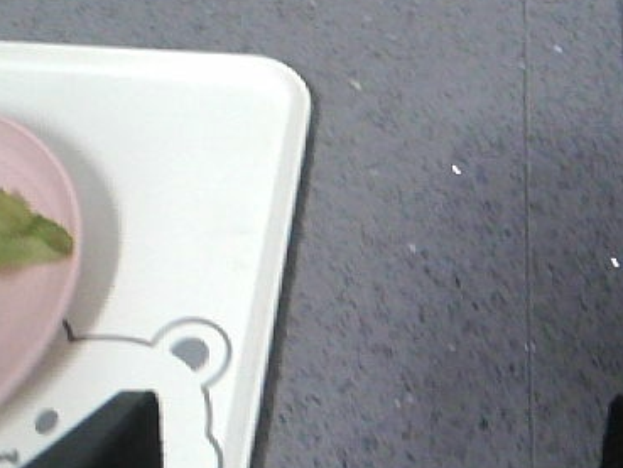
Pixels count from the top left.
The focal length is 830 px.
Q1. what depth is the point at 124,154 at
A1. 432 millimetres

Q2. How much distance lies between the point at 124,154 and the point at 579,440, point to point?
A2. 257 millimetres

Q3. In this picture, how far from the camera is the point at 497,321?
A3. 366 millimetres

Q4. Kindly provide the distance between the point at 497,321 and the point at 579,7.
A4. 216 millimetres

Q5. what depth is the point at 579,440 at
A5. 333 millimetres

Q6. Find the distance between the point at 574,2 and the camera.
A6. 478 millimetres

